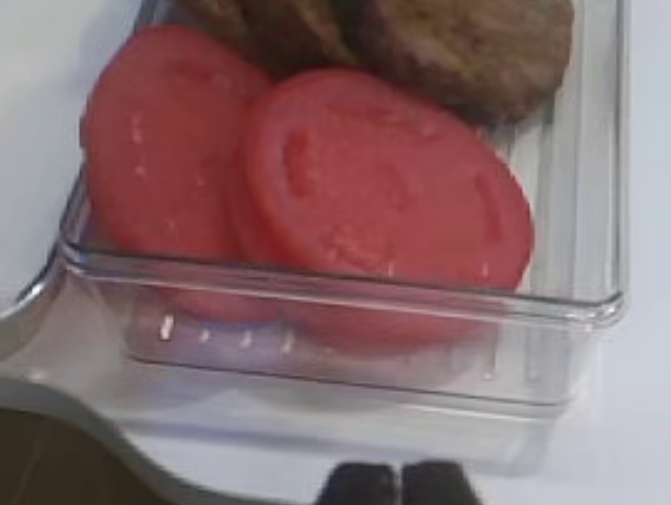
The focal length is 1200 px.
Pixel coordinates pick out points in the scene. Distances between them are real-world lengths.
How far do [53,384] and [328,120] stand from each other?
0.099m

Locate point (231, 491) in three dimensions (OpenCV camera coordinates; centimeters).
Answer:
(-2.6, 5.9, 29.7)

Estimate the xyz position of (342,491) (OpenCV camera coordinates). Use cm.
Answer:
(0.1, 2.1, 10.8)

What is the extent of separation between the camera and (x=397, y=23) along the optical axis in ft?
1.086

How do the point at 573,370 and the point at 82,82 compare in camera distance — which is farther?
the point at 82,82

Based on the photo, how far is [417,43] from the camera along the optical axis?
33.2 centimetres

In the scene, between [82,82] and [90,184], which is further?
[82,82]

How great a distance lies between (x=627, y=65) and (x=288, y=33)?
0.379ft

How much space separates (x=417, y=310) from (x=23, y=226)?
127mm

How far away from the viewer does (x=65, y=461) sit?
119.8cm

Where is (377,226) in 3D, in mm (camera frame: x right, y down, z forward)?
(11, -7, 310)

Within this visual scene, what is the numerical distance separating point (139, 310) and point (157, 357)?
0.052 feet

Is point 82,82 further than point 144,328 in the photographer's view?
Yes

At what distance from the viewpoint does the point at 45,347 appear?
1.049ft

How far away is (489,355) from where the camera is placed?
0.313m

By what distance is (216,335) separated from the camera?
31.1 centimetres

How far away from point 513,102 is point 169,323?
4.58 inches

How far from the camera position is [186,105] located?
1.100 ft

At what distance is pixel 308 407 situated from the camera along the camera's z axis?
313 mm

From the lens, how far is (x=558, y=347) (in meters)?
0.305
